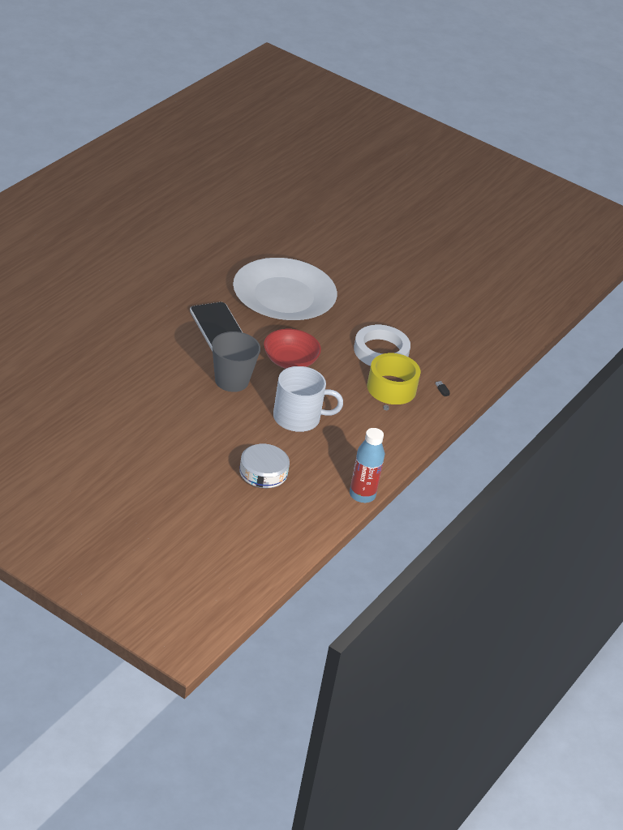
the cup @ [234, 360] maximum length ... 0.11 m.
estimated width of the cup @ [234, 360] ... 0.08 m.
required jaw opening for the can ... 0.08 m.
depth to the mug @ [302, 399] ... 3.05 m.
